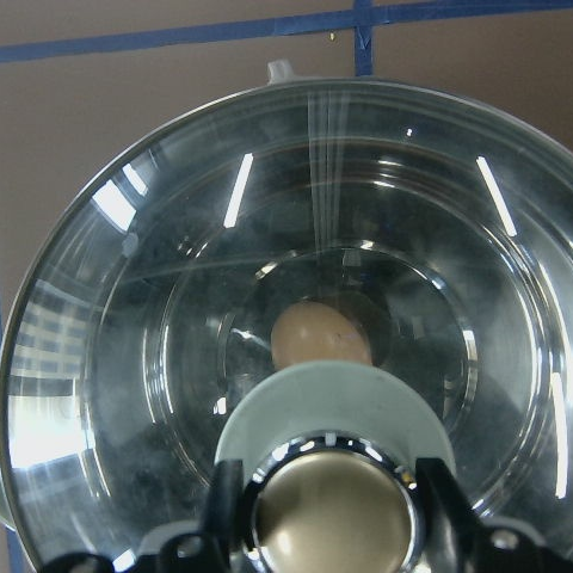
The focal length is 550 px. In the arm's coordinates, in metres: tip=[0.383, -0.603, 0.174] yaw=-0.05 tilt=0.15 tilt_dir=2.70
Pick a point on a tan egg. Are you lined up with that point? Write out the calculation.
Tan egg: pixel (309, 331)
Spot straight below the gripper: (328, 490)
Gap right in the image ≈ -0.015 m
Gap up in the image ≈ 0.035 m
Image right, in the arm's axes = (cos(yaw), sin(yaw)) = (cos(-0.05), sin(-0.05)) = (0.999, -0.050)
Image up, in the arm's axes = (-sin(yaw), cos(yaw)) = (0.050, 0.999)
Move = gap right × image right + gap up × image up = -0.015 × (0.999, -0.050) + 0.035 × (0.050, 0.999) = (-0.013, 0.036) m
New position = tip + move = (0.383, -0.603) + (-0.013, 0.036) = (0.370, -0.567) m
Length of the move = √((-0.013)² + 0.036²) = 0.038 m
Lined up (within 0.02 m)? 0.038 ≥ 0.02, so no
